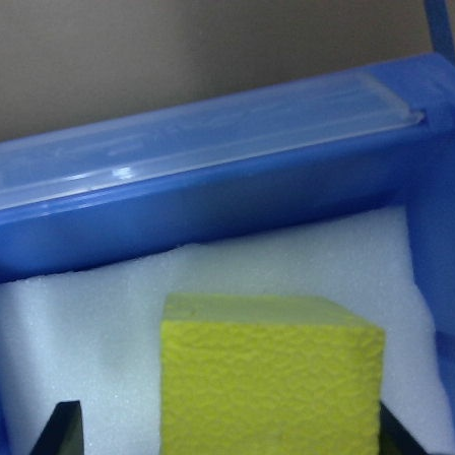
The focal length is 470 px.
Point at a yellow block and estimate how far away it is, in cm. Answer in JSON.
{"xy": [271, 392], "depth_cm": 12.3}
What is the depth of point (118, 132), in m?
0.167
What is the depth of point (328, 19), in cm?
21.6
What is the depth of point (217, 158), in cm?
15.0
